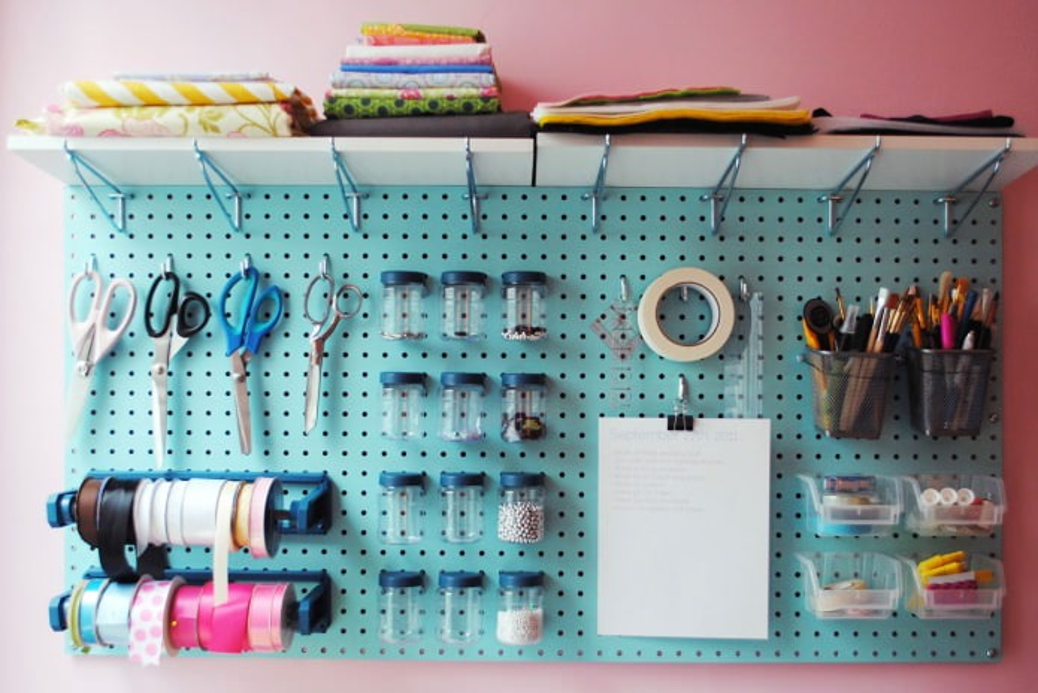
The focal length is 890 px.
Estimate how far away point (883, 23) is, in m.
1.16
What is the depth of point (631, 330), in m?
1.14
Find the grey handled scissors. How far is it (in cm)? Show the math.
Location: (93, 335)
Edges: (69, 438), (96, 260)
Size in the image = √((96 − 69)² + (438 − 260)²) = 180 px
True size ≈ 22.3 cm
Distance from the camera = focal length × true size / size in the image = 890 × 22.3 / 180 = 110.3 cm
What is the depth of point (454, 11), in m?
1.16
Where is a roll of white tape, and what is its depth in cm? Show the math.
Location: (714, 303)
Edges: (641, 332), (731, 297)
Size in the image = √((731 − 641)² + (332 − 297)²) = 97 px
True size ≈ 11.9 cm
Distance from the camera = focal length × true size / size in the image = 890 × 11.9 / 97 = 109.2 cm
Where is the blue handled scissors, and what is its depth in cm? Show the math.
Location: (247, 338)
Edges: (242, 453), (251, 260)
Size in the image = √((251 − 242)² + (453 − 260)²) = 193 px
True size ≈ 24.0 cm
Distance from the camera = focal length × true size / size in the image = 890 × 24.0 / 193 = 110.7 cm
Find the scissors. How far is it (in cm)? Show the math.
Location: (169, 342)
Edges: (156, 466), (172, 259)
Size in the image = √((172 − 156)² + (466 − 259)²) = 208 px
True size ≈ 26.1 cm
Distance from the camera = focal length × true size / size in the image = 890 × 26.1 / 208 = 111.7 cm
